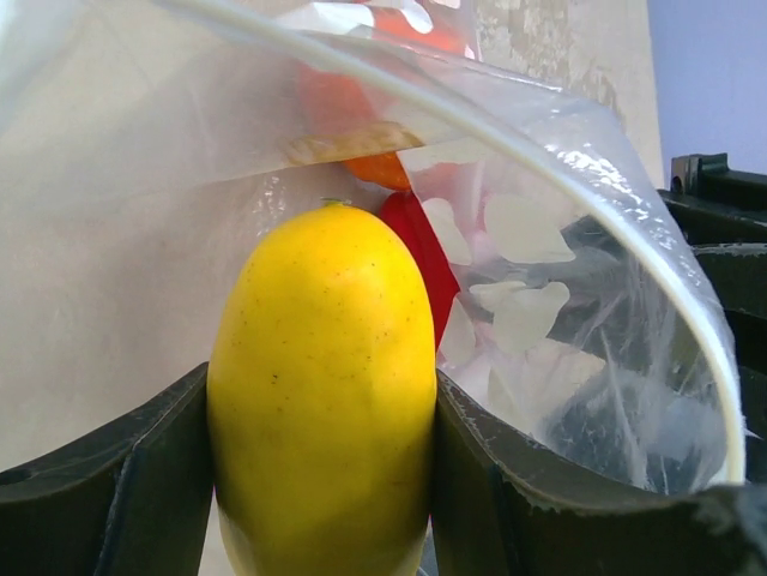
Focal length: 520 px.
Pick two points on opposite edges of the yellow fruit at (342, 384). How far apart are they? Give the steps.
Actual size ≈ 5.0 cm
Edge pixels: (209, 368), (435, 396)
Size in the image = √((435 - 209)² + (396 - 368)²) = 228 px
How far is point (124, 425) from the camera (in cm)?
9.5
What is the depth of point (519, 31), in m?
0.352
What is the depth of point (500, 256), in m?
0.204
